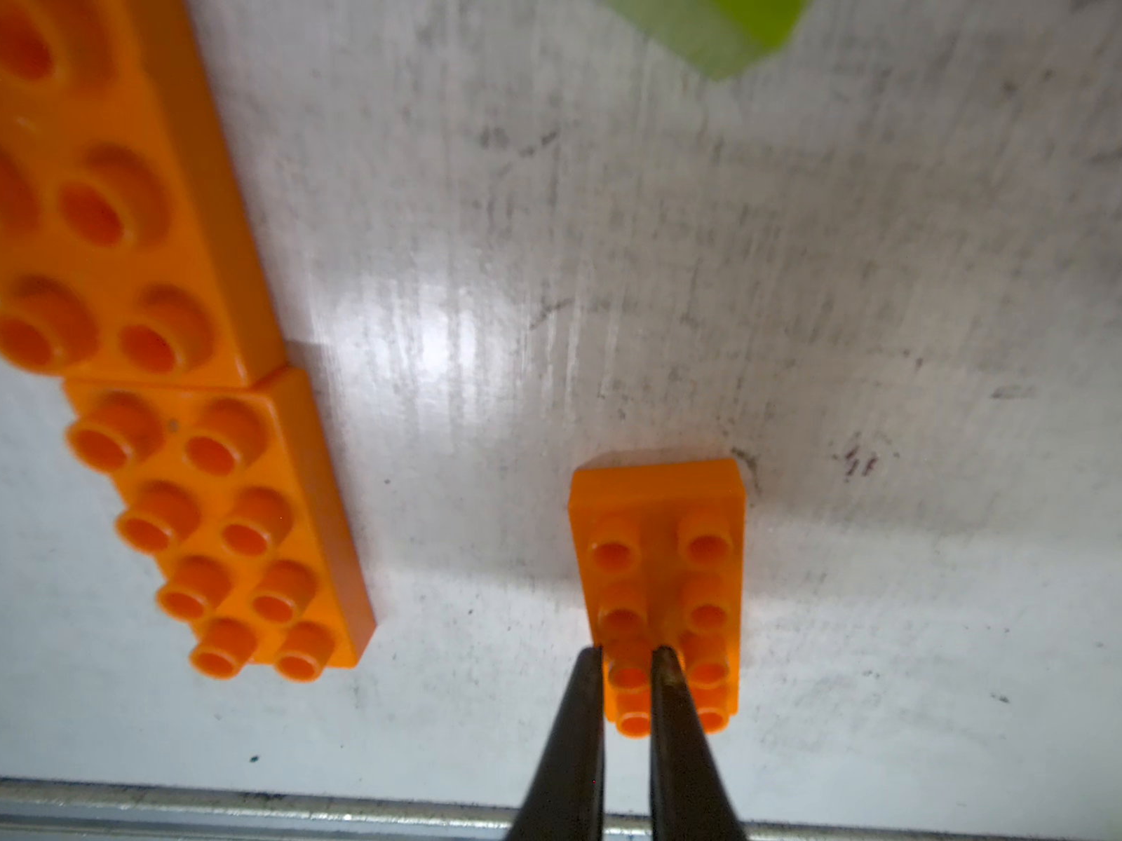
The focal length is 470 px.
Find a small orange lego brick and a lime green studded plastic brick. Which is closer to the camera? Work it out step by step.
Small orange lego brick: at (658, 521), depth ≈ 8.6 cm
Lime green studded plastic brick: at (719, 33), depth ≈ 5.9 cm
Comparison: 5.9 < 8.6
Closer: lime green studded plastic brick
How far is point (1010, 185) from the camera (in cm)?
7.4
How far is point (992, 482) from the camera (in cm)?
10.0
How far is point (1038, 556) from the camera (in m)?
0.11
